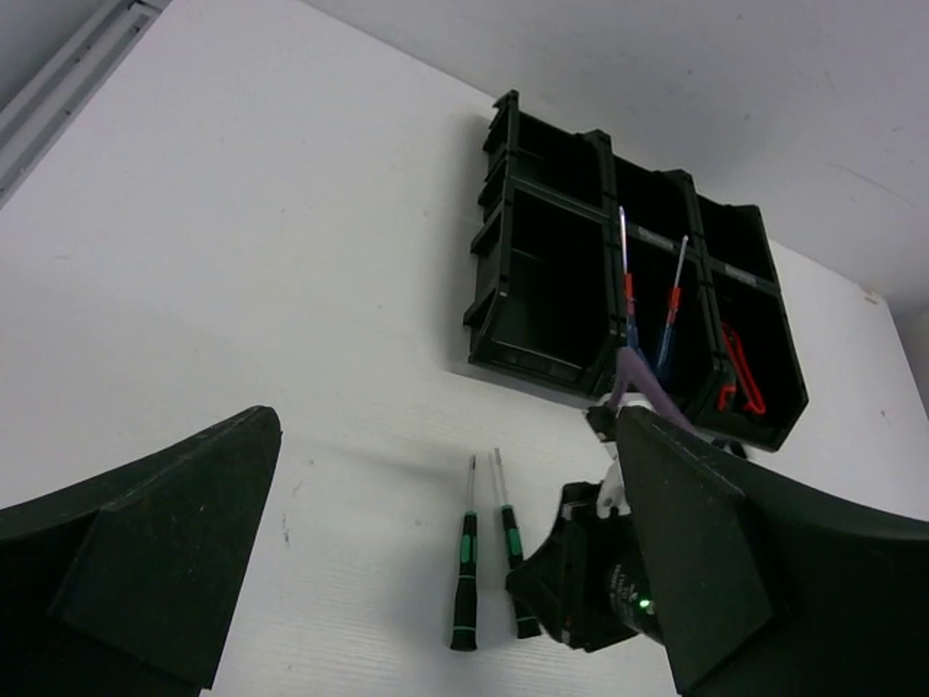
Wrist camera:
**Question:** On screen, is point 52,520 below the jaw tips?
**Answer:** yes

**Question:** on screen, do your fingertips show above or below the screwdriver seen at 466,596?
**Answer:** above

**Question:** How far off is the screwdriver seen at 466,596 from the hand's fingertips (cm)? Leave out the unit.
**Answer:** 29.7

